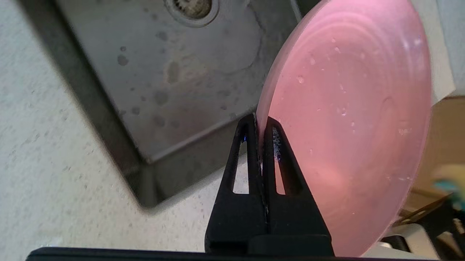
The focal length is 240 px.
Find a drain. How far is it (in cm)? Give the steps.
Location: (194, 13)
Edges: (170, 13), (217, 13)
Size in the image = 217 - 170 = 47 px
Physical size ≈ 10.2 cm
Depth = focal length × physical size / size in the image = 240 × 10.2 / 47 = 52.1 cm
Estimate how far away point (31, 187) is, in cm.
23.0
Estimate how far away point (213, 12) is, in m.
0.51
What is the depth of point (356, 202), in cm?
21.4
